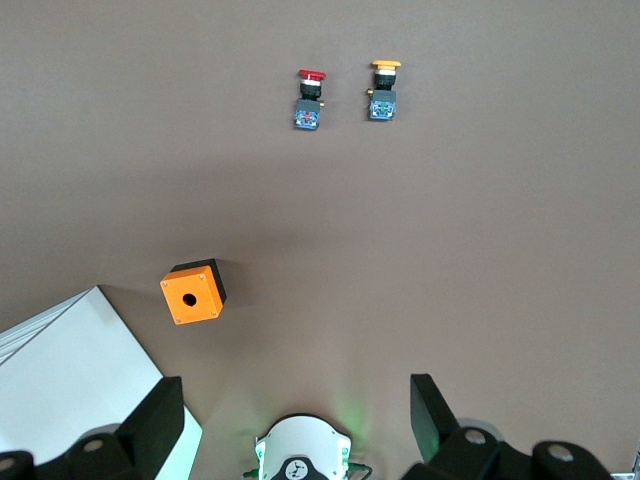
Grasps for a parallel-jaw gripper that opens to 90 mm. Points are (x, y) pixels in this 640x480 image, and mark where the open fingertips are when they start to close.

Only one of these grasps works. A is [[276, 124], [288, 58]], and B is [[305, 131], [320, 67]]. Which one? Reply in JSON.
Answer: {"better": "B", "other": "misses"}

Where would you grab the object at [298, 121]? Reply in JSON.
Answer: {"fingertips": [[291, 97], [330, 103]]}

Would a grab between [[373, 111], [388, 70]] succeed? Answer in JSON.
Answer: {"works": false, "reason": "too_narrow"}

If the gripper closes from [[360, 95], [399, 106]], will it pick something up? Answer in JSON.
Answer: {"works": true}

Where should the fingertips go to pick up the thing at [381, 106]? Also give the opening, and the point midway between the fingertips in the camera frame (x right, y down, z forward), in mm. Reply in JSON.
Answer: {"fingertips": [[360, 90], [400, 92]], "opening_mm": 58, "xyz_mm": [83, -213, 548]}

